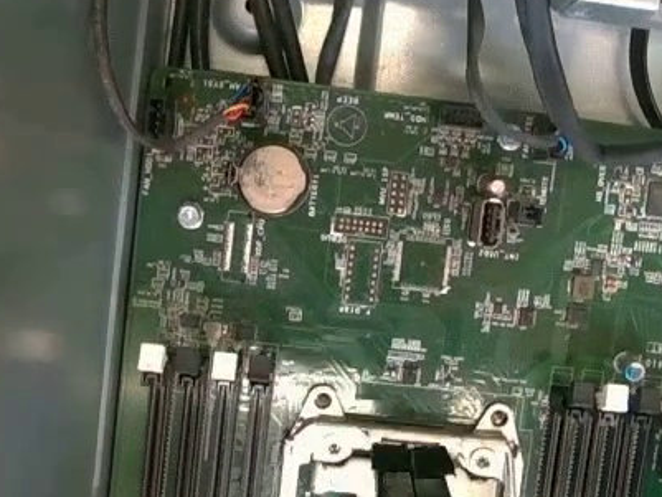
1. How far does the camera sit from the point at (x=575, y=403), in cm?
approximately 18.8cm
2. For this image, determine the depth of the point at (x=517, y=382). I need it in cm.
approximately 20.8cm
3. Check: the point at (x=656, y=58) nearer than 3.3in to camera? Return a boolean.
false
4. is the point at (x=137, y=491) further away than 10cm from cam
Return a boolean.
true
